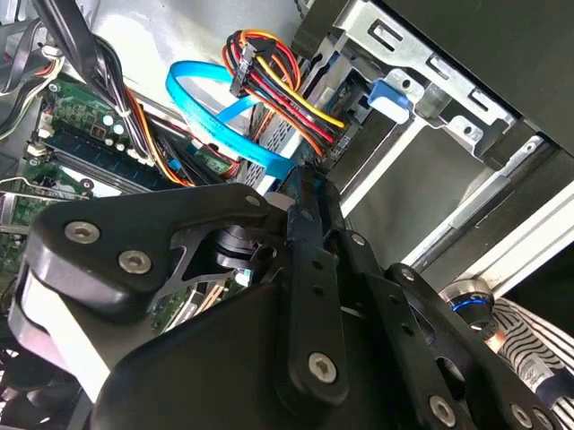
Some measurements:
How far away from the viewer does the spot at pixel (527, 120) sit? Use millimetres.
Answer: Close to 132 mm.
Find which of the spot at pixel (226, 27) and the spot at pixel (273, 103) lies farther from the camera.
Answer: The spot at pixel (226, 27) is deeper.
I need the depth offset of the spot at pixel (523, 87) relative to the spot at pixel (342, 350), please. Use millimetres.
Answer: Roughly 55 mm farther from the camera.
